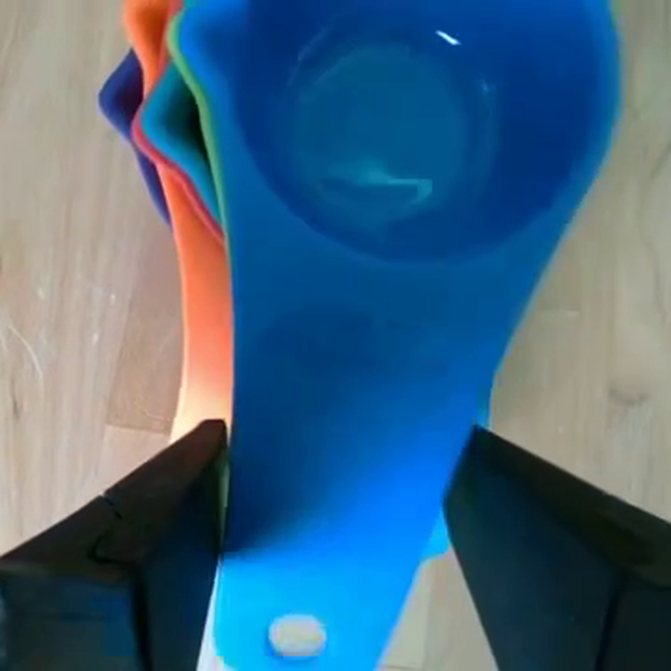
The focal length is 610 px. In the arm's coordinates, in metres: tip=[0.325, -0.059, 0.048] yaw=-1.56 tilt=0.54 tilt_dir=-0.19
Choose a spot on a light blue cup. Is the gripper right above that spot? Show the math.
Light blue cup: at (390, 129)
Going straight down, the gripper lands at: (330, 441)
Offset right in the image ~ 0.008 m
Offset up in the image ~ 0.053 m
Image right, in the arm's axes = (cos(yaw), sin(yaw)) = (cos(-1.56), sin(-1.56)) = (0.011, -1.000)
Image up, in the arm's axes = (-sin(yaw), cos(yaw)) = (1.000, 0.011)
Move = offset right * image right + offset up * image up = 0.008 * (0.011, -1.000) + 0.053 * (1.000, 0.011) = (0.053, -0.007) m
Goal = tip + move = (0.325, -0.059) + (0.053, -0.007) = (0.378, -0.066) m
Distance to move = sqrt(0.053**2 + (-0.007)**2) = 0.053 m
Lined up (within 0.02 m)? 0.053 >= 0.02, so no
